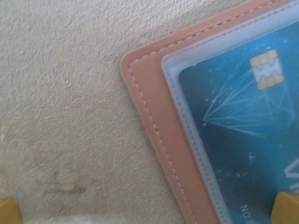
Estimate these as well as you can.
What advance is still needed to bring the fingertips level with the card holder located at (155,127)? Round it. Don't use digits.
one centimetre
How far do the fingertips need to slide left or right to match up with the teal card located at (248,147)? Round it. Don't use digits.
four centimetres to the right
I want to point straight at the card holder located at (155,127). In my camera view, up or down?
up
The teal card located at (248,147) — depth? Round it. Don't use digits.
nine centimetres
